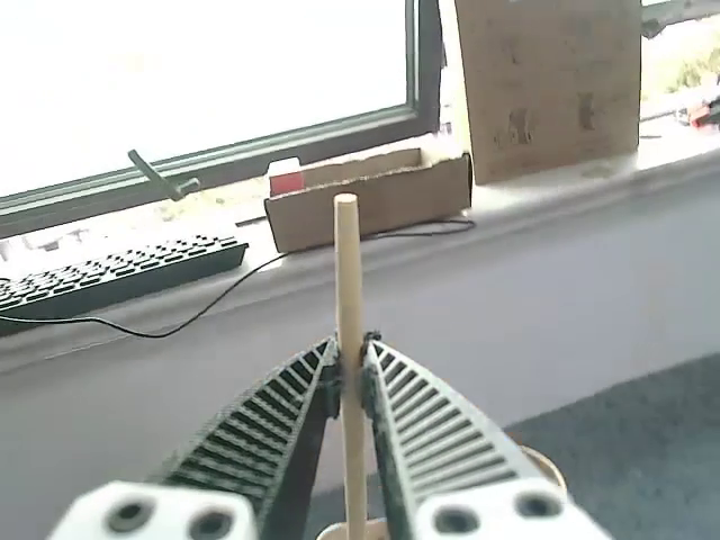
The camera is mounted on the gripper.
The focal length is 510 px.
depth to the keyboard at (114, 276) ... 0.413 meters
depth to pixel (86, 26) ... 0.601 meters
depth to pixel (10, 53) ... 0.590 meters
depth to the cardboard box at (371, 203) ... 0.431 meters
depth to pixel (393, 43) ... 0.723 meters
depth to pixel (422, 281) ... 0.509 meters
